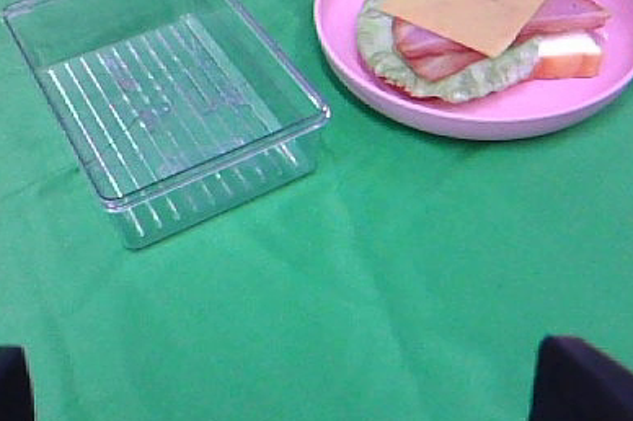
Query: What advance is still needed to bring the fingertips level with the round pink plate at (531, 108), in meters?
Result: About 0.372 m along the axis.
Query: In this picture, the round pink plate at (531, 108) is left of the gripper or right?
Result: That's right.
